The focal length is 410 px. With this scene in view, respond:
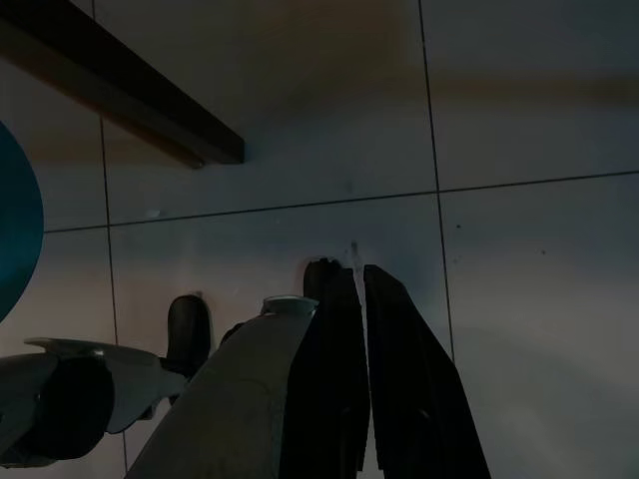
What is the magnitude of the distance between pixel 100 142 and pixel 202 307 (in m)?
0.352

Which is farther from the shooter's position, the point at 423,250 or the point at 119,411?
the point at 423,250

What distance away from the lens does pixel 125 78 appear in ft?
1.220

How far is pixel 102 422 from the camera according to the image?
39.2cm

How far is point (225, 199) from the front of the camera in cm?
68.0

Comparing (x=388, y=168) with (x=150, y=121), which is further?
(x=388, y=168)

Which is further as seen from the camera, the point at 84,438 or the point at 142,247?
the point at 142,247

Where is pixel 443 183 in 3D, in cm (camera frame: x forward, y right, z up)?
(63.4, 19.5, 8.1)

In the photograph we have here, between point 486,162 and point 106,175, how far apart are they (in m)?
0.650

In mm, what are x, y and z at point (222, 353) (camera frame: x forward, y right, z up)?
(203, -50, -61)

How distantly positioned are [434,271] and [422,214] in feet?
0.307

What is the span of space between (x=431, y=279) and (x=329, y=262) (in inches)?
6.41

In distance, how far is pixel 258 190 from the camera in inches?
26.46

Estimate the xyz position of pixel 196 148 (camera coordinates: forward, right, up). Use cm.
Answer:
(56.0, -17.5, 12.1)

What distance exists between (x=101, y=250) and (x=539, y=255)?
0.736 meters

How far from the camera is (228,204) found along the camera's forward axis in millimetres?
679

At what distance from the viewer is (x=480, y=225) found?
24.59 inches

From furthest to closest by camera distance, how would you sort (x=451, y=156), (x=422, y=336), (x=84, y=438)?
(x=451, y=156), (x=84, y=438), (x=422, y=336)

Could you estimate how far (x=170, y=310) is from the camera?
67.6cm

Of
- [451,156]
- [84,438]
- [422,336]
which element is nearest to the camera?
[422,336]

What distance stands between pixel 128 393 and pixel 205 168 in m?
0.382

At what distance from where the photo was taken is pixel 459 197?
0.630 m

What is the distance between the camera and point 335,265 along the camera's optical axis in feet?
2.108
